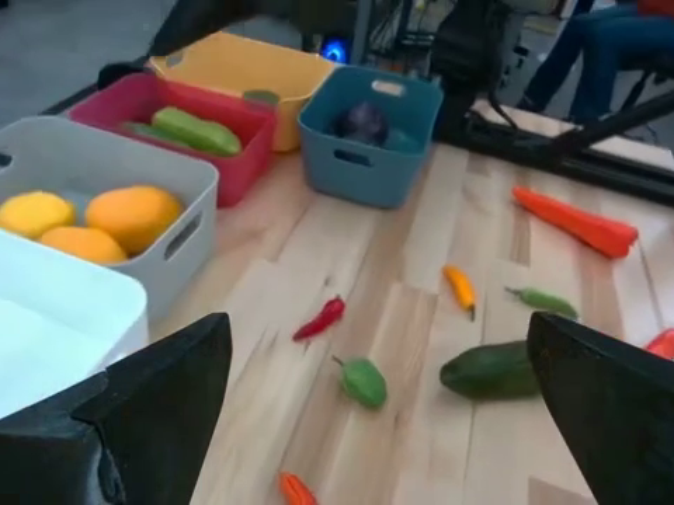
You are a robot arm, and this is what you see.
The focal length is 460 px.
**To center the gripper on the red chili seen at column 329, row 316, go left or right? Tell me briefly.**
Confirmed: left.

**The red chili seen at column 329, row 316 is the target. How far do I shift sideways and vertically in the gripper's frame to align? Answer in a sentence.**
Go 1.9 cm left and 12.3 cm down.

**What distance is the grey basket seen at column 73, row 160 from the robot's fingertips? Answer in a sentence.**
The gap is 43.0 cm.

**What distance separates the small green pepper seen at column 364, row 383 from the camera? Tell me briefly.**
Looks like 32.9 cm.

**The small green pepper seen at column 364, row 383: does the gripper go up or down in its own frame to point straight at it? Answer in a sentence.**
Move the gripper down.

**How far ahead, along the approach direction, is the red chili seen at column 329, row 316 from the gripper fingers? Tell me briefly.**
About 24.8 cm along the axis.

